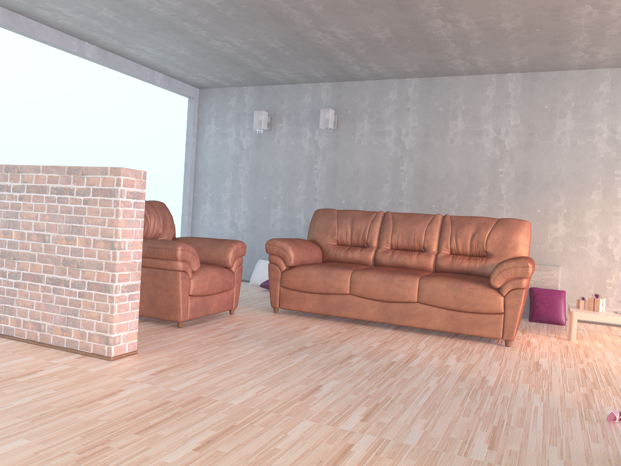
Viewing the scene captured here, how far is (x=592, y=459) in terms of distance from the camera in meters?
2.03

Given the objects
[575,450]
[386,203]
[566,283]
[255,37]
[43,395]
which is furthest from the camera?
[386,203]

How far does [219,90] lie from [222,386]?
5.14 meters

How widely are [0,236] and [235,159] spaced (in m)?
3.83

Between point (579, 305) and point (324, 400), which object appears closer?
point (324, 400)

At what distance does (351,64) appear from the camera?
5.58 meters

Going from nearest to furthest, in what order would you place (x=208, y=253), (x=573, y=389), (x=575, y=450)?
(x=575, y=450)
(x=573, y=389)
(x=208, y=253)

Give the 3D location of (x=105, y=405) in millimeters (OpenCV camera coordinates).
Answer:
(-864, 729, 2271)

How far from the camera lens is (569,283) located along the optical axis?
17.4 ft

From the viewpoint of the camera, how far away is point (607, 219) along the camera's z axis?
518cm

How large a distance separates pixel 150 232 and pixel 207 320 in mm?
894

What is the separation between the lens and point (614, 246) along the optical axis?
203 inches

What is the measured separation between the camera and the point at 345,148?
247 inches

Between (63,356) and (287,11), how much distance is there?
300 centimetres

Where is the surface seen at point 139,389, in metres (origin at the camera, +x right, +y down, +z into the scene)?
(-0.80, 0.73, 2.51)

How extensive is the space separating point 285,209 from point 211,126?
156 cm

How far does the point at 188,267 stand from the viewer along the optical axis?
386 cm

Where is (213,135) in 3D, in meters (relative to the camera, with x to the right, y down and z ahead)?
(-1.26, -1.28, 7.02)

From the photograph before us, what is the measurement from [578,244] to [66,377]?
15.4ft

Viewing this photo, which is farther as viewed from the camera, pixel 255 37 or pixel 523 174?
pixel 523 174

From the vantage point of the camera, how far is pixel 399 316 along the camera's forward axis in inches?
167

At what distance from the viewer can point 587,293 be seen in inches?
207

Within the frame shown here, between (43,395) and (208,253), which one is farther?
(208,253)
